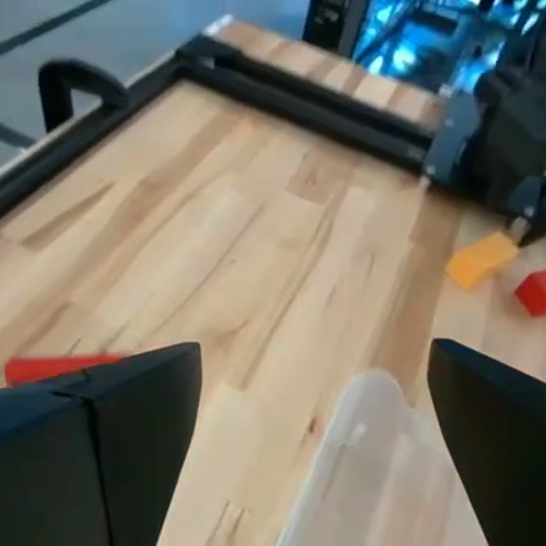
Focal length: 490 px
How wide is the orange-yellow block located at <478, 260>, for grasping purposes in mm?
34 mm.
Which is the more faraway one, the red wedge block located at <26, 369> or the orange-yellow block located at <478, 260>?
The orange-yellow block.
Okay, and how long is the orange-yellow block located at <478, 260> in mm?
68 mm.
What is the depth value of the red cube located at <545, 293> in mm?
425 mm.
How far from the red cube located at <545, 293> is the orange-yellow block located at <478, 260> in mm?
63 mm.
